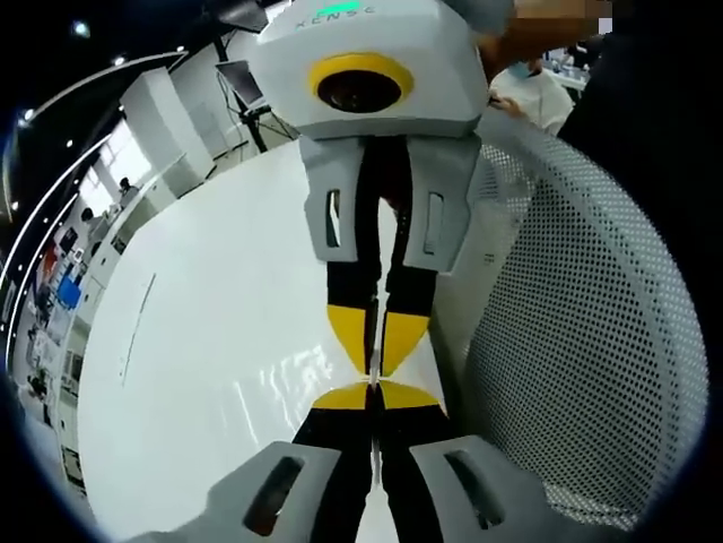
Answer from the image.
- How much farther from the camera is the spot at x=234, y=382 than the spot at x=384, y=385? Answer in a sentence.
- The depth of the spot at x=234, y=382 exceeds that of the spot at x=384, y=385 by 12.5 cm.
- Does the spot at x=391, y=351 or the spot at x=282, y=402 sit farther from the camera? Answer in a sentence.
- Comparing the spot at x=391, y=351 with the spot at x=282, y=402, the object at greater depth is the spot at x=282, y=402.
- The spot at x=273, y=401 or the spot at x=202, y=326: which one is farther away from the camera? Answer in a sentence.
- Comparing the spot at x=273, y=401 with the spot at x=202, y=326, the object at greater depth is the spot at x=202, y=326.
